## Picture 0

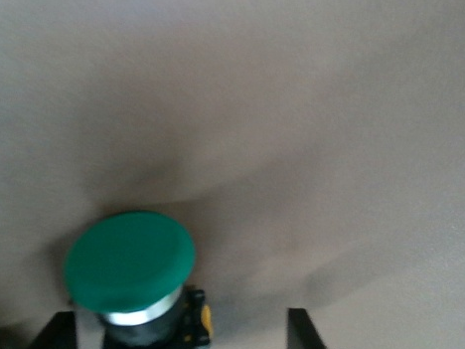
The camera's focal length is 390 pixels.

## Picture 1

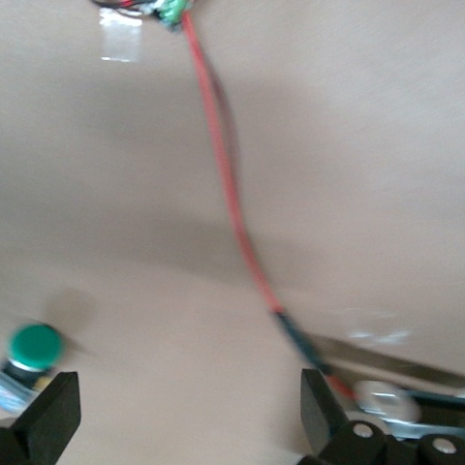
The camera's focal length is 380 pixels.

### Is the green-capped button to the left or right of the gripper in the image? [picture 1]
Left

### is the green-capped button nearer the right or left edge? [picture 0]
Left

